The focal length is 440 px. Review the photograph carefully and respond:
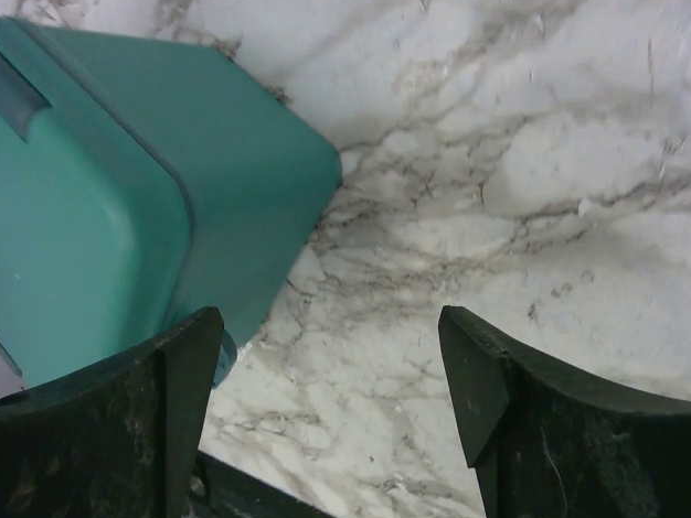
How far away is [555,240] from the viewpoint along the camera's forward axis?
227 millimetres

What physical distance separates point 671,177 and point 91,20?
1.446 feet

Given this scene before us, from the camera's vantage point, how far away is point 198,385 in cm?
12.5

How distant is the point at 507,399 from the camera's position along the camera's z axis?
0.290ft

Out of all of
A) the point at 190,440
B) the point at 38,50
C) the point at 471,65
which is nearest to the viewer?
the point at 190,440

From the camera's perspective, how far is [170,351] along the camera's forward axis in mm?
105

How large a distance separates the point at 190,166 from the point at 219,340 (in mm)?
79

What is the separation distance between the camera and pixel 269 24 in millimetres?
278

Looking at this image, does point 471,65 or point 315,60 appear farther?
point 315,60

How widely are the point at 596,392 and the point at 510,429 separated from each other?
2.2 cm

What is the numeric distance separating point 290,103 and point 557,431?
0.266 meters

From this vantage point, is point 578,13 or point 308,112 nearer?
point 578,13

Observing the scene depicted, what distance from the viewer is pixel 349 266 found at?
0.306 m

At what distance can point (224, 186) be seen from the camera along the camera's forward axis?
0.195 meters

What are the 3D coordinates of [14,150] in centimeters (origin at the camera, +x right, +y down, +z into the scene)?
(-14.2, -4.7, 18.6)

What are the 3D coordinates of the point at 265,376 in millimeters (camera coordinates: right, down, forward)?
(-73, 108, 400)

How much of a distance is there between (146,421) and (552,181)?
0.683ft

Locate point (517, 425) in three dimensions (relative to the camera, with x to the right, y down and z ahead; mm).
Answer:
(34, 33, 85)

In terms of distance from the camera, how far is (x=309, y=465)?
408 millimetres

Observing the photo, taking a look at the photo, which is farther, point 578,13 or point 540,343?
point 540,343

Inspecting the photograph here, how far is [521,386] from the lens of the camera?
84 millimetres

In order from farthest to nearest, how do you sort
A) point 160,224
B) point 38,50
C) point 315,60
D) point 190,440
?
point 315,60 > point 38,50 > point 160,224 > point 190,440

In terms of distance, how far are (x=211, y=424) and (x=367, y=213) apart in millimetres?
335
